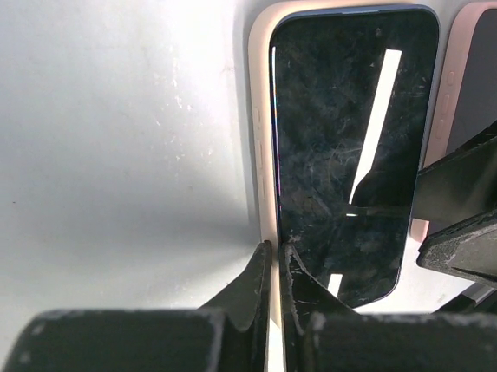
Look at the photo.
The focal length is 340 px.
Operator: Checking alignment with the phone located at [347, 130]: does the arm go left or right?
Robot: right
Operator: Give the lateral move that would center the gripper on the case located at [259, 130]. (Unit: mm) A rough figure will do. Just the number. Count right as positive.
Robot: -5
Operator: How far to go forward till I'm level with the phone located at [347, 130] in mm? A rough figure will do. Just the number.
Robot: 29
